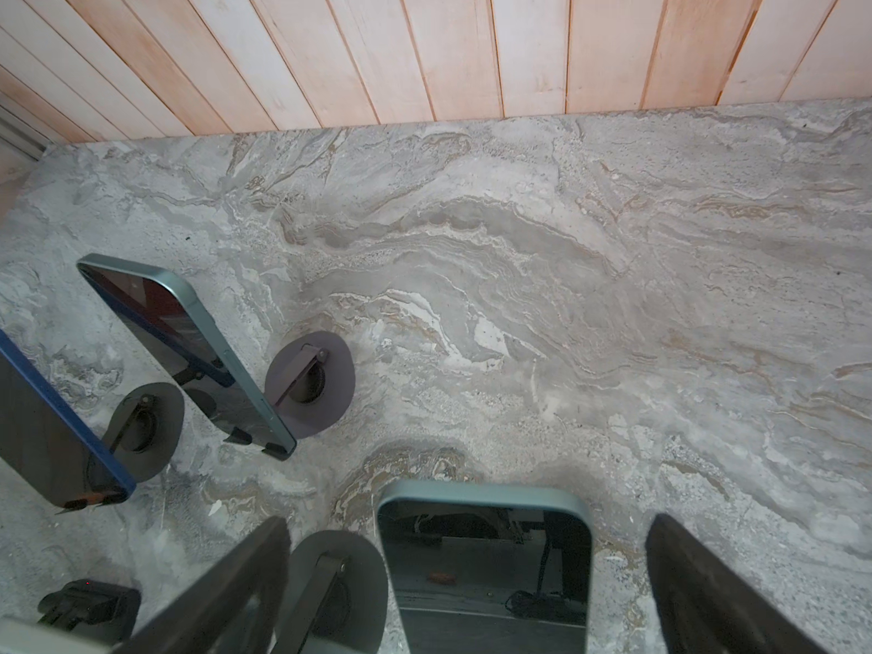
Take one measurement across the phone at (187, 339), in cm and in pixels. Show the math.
True size ≈ 14.7 cm
Endpoints: (116, 258), (290, 455)
Apparent size = √((290 - 116)² + (455 - 258)²) = 263 px
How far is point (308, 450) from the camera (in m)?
0.296
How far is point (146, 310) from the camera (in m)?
0.191
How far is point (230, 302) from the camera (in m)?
0.365
